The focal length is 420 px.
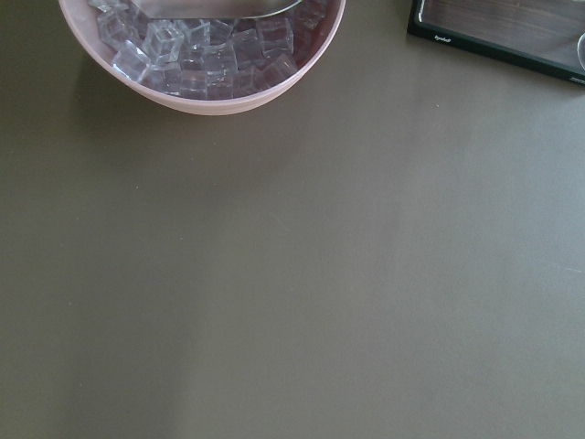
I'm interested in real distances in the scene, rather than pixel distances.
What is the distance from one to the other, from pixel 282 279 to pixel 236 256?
1.76 inches

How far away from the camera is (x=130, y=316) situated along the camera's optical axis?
1.133ft

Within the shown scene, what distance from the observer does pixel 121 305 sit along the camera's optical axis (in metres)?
0.346

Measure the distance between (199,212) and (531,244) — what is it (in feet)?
1.005

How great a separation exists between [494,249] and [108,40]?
1.209 ft

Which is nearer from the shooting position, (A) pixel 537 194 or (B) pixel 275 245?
(B) pixel 275 245

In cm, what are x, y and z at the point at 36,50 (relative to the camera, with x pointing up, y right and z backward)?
(14.4, -22.2, -36.2)

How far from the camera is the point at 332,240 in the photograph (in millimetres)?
373

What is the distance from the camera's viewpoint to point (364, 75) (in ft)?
1.298

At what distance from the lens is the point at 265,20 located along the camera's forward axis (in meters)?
0.319

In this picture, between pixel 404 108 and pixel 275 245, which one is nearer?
pixel 275 245

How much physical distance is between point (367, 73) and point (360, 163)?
87mm

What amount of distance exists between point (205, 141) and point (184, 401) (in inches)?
8.60

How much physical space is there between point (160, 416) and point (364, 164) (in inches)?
10.78

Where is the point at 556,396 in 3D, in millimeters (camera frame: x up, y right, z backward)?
(-161, 238, -380)

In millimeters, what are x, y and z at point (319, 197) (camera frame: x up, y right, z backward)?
(19, 23, -377)

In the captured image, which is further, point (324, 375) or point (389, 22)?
point (389, 22)

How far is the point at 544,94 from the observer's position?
41.6 centimetres

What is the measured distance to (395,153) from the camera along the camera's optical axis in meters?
0.390

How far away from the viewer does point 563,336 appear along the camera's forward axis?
0.388 m

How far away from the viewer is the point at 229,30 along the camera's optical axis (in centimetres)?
31.9
